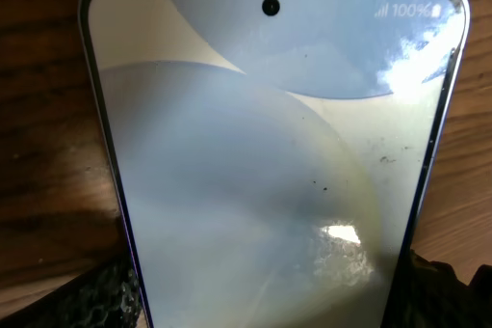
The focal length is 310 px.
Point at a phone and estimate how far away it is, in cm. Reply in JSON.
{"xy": [272, 83], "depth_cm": 6.9}
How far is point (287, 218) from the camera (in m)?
0.083
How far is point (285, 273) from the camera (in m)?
0.091
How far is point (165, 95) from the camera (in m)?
0.069
